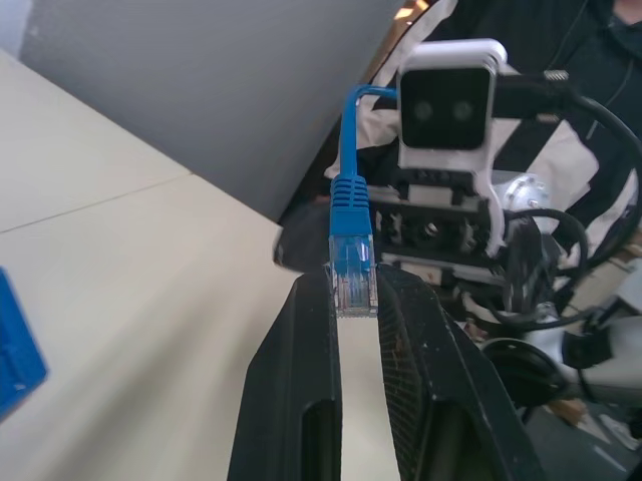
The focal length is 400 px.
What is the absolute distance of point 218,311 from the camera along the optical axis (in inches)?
14.55

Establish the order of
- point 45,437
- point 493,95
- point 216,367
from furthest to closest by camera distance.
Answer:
point 216,367
point 45,437
point 493,95

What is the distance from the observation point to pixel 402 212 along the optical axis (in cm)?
19.1

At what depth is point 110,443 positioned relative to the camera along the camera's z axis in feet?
0.741

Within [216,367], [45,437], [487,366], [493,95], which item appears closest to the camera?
[487,366]

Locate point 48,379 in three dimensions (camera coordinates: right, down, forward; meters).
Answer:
(-0.165, 0.083, 0.236)

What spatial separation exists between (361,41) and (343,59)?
0.053 meters

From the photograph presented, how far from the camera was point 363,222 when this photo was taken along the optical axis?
11.6 centimetres

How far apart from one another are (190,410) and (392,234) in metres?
0.190

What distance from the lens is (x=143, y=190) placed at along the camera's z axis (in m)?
0.482

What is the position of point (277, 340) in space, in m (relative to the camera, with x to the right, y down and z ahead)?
(-0.007, 0.017, 0.068)

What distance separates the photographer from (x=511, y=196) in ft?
0.704

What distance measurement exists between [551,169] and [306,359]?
2.546 feet

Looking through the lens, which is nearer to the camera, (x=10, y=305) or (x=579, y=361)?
(x=10, y=305)

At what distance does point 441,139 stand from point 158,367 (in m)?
0.246

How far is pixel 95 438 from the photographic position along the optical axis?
22.4 centimetres

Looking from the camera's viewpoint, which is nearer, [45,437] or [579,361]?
[45,437]

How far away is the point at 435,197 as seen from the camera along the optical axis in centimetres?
19.0

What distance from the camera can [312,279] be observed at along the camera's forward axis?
8.5cm

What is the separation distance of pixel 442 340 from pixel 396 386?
1.3 cm

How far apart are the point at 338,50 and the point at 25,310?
0.752 metres

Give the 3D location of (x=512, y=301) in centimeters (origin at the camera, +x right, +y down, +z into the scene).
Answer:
(8.2, 2.5, 16.8)

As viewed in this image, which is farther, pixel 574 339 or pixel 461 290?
pixel 574 339
